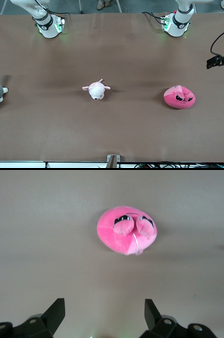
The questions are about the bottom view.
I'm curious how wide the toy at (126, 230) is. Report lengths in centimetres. 16.7 cm.
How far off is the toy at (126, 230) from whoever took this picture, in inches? 13.3 in.
